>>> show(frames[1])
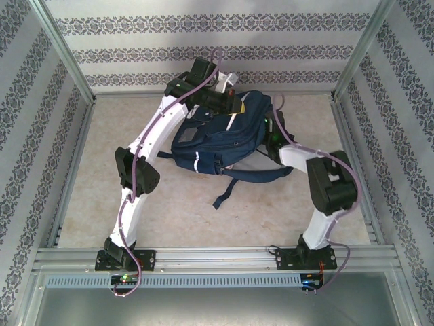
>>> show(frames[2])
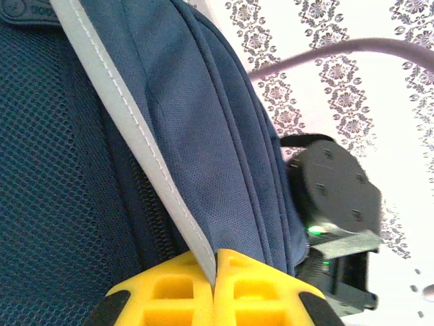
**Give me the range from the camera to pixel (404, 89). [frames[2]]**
19 inches.

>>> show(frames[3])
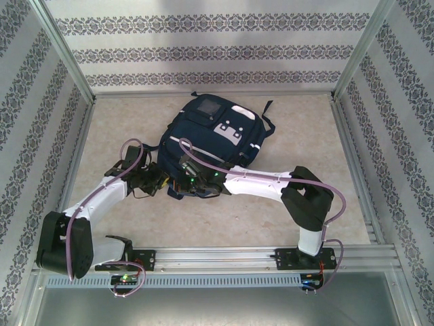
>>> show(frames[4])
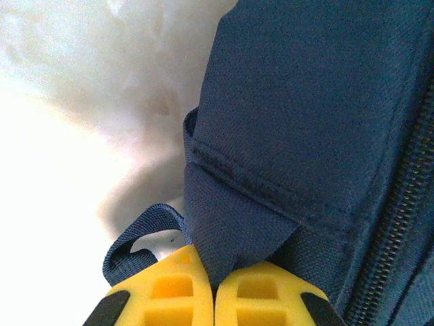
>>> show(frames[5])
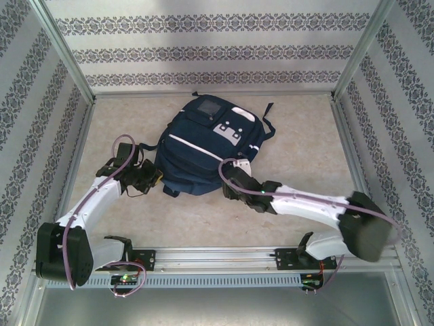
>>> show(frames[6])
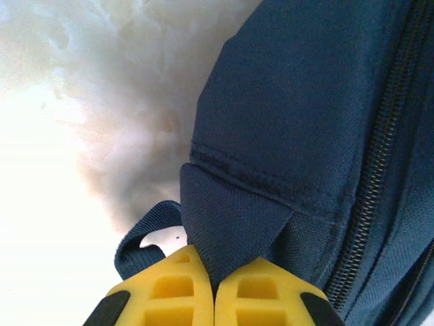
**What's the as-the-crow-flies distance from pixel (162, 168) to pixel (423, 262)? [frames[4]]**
5 inches.

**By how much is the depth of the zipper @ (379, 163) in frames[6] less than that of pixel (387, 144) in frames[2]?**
17 inches.

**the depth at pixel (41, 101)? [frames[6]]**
5 inches.

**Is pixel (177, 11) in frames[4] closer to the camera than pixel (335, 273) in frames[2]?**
Yep.

